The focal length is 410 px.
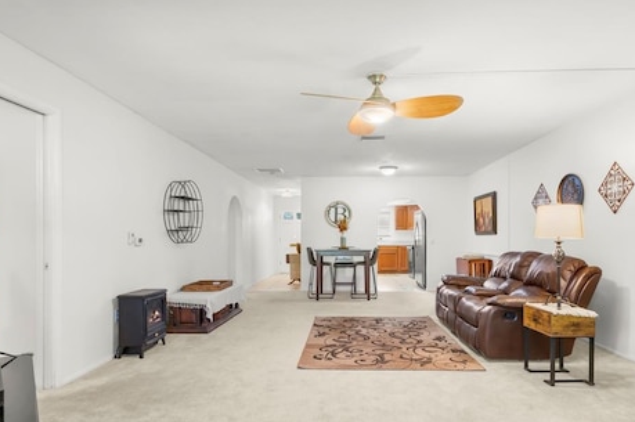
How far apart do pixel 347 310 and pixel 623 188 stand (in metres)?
3.85

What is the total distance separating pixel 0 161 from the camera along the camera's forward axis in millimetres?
3072

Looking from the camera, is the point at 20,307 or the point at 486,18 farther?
the point at 20,307

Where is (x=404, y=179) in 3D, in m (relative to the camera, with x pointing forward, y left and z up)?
(8.53, -1.84, 0.65)

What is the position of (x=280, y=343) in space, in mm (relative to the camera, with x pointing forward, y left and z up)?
(4253, 382, -1398)

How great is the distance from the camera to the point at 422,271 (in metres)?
8.62

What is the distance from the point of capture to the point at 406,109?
299 centimetres

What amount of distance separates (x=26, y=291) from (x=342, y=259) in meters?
5.51

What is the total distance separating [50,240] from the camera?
318 cm

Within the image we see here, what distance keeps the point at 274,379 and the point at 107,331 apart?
5.64ft

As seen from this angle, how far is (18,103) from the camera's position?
116 inches

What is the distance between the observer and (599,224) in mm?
4002

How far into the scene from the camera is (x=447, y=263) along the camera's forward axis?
27.5ft

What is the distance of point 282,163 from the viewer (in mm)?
7209

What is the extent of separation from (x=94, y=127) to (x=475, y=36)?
10.3 ft

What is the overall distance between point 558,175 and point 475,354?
2510 millimetres

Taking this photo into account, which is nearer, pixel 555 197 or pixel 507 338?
pixel 507 338

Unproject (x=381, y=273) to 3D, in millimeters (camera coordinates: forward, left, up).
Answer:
(11432, -1826, -1777)

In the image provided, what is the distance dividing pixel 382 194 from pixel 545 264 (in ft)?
15.6

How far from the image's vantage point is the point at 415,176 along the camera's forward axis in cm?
846

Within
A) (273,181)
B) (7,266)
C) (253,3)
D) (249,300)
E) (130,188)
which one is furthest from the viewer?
(273,181)

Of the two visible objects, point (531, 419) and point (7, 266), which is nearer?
point (531, 419)

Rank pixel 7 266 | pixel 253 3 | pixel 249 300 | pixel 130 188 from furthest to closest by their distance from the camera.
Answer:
pixel 249 300 → pixel 130 188 → pixel 7 266 → pixel 253 3
